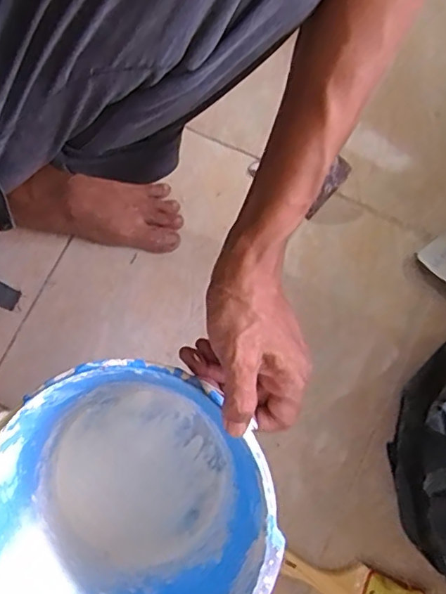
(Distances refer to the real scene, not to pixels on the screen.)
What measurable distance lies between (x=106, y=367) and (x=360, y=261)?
1.215 feet

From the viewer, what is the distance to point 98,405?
1.804ft

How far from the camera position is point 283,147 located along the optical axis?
0.345 metres

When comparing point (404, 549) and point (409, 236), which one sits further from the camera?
point (409, 236)

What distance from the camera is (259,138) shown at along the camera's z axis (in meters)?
0.645

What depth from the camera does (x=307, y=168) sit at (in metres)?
0.340

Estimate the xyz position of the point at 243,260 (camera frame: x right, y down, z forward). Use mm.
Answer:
(12, -23, 353)

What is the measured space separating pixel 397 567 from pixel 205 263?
37.4cm

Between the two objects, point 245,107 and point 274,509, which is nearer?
point 274,509

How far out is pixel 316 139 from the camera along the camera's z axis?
33.4 centimetres

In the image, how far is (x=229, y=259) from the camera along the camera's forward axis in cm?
36.4

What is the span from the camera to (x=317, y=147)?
0.335m

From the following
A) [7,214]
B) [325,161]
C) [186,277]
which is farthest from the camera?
[186,277]

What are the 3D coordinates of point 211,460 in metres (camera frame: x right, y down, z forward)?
(-0.014, 0.172, 0.547)

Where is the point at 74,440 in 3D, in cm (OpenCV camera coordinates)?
(-16.1, 15.5, 54.7)

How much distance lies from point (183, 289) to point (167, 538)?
0.272 metres

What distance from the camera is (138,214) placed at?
599 millimetres

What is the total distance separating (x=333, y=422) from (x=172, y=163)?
328mm

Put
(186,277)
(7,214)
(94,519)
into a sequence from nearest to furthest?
(7,214) → (94,519) → (186,277)

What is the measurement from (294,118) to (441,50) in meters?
0.490

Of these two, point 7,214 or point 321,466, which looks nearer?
point 7,214

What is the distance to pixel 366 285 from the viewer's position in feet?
2.074

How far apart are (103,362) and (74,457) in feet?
0.733
